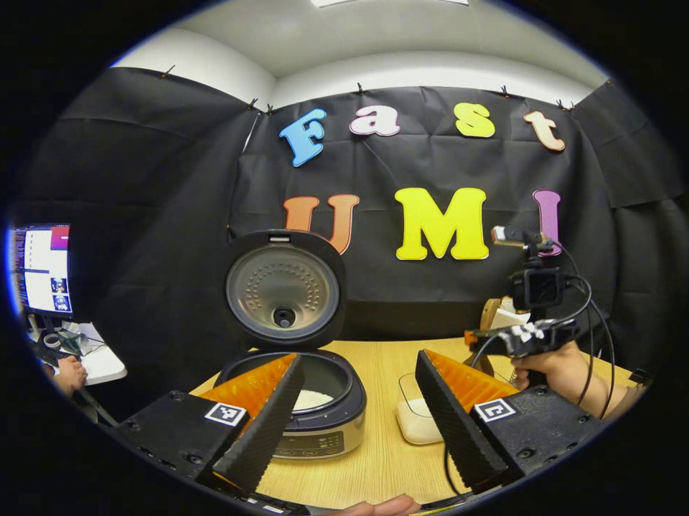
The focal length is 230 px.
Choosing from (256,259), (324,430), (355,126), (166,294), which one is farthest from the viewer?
(355,126)

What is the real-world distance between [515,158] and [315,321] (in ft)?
3.144

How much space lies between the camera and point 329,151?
2.955 feet

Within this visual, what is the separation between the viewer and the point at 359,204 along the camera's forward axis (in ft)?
2.803

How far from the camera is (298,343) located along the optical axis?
1.257 feet

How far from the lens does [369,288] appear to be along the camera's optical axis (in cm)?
82.7

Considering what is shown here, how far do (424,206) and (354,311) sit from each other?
1.683ft

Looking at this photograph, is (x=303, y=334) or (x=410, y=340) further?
(x=410, y=340)

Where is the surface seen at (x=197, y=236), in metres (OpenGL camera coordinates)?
(-0.612, 0.100, -0.805)

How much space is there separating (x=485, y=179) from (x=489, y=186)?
3.5 centimetres

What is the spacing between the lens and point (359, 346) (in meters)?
0.756

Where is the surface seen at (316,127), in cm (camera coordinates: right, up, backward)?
(-14.7, 70.8, -91.8)

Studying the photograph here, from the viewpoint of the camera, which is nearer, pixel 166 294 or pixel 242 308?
pixel 242 308

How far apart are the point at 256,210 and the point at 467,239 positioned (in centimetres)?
85.7

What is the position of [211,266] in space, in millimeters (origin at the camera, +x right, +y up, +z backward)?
(-569, -42, -855)

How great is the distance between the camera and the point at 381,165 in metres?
0.823

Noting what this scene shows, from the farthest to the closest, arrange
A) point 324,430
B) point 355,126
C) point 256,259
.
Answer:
point 355,126, point 256,259, point 324,430

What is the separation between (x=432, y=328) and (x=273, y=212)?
0.831 metres

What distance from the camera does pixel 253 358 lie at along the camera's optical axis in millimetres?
335

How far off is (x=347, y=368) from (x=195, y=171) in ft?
3.276

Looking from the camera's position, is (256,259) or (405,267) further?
(405,267)

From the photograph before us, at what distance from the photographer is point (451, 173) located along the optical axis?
735 mm

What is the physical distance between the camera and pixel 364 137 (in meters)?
0.853
